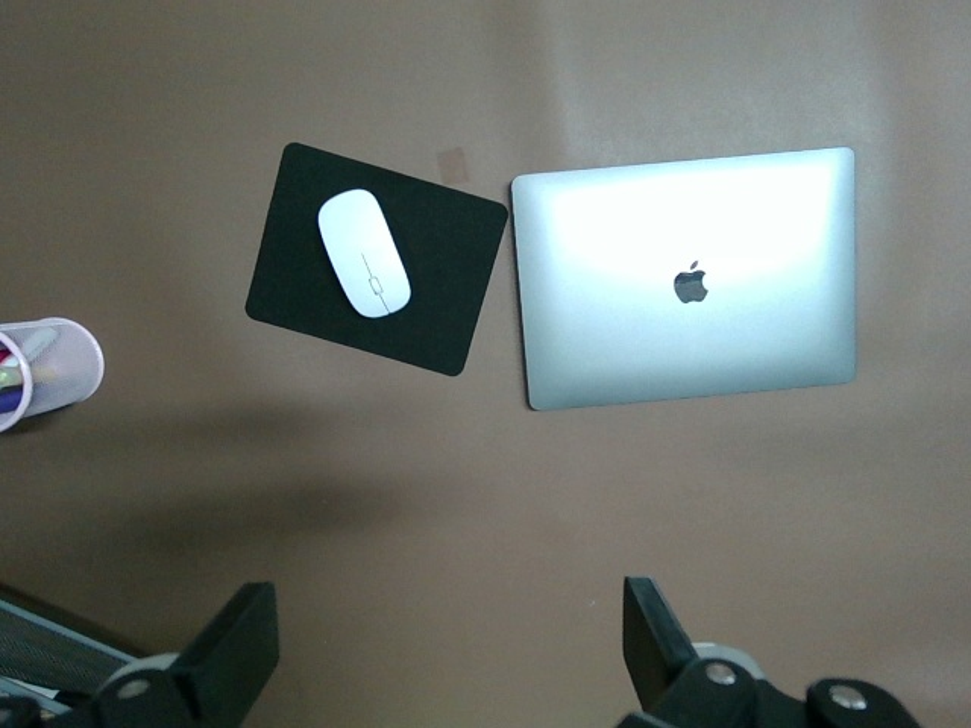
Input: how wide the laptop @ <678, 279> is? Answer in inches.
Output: Roughly 8.2 inches.
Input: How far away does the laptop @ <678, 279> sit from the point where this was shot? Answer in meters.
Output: Its depth is about 0.526 meters.
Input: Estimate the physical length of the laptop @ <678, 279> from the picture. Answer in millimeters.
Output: 302 millimeters or so.
